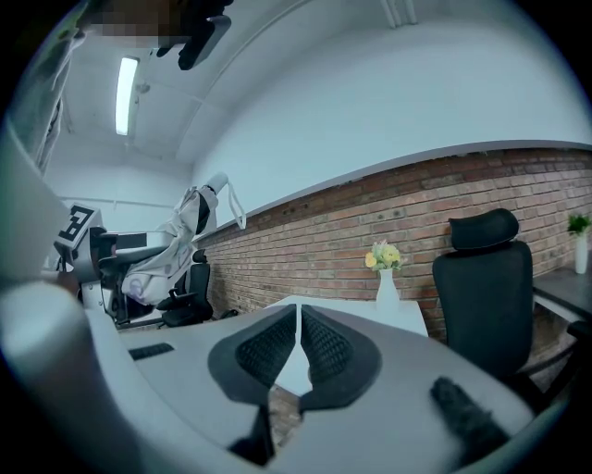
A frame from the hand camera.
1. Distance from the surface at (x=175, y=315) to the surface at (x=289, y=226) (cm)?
About 176.0 cm.
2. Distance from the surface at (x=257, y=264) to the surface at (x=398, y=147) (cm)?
About 133.3 cm.
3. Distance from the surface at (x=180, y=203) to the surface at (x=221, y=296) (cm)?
About 206.7 cm.
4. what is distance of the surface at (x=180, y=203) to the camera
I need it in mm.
Roughly 184 mm from the viewpoint.
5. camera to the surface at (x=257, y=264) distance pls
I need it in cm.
Roughly 128.3 cm.
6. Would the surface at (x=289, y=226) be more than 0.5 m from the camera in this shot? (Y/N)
Y
